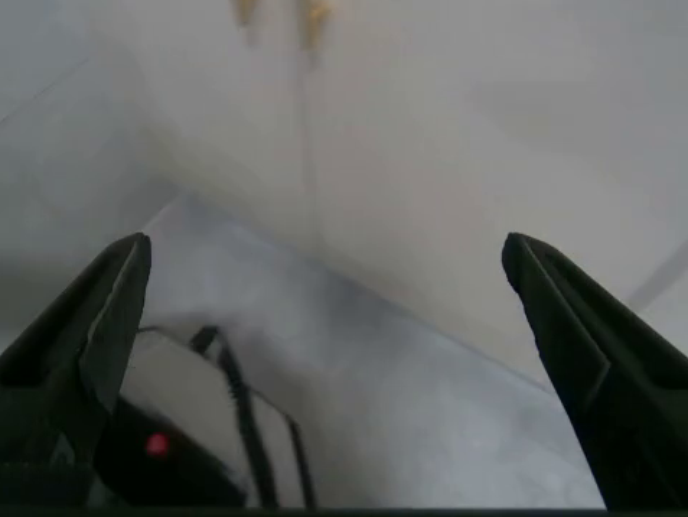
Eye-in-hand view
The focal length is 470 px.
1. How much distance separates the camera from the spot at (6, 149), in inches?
27.4 in, roughly.
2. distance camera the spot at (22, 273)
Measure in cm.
About 81.9 cm.
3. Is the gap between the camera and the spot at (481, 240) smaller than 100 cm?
Yes
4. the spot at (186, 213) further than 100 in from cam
No
